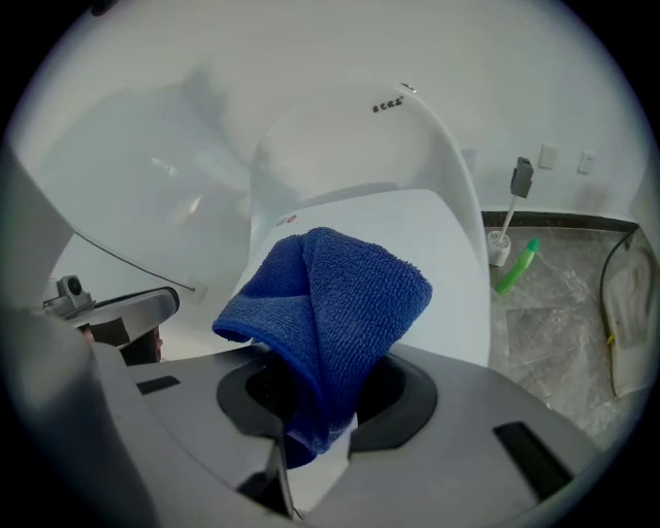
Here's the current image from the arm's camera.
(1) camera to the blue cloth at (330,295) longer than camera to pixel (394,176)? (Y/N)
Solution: N
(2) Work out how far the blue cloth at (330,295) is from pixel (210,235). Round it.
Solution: 71 cm
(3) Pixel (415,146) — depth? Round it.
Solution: 19 cm
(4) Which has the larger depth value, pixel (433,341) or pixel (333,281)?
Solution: pixel (433,341)
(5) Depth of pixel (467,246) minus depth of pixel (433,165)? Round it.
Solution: -5 cm
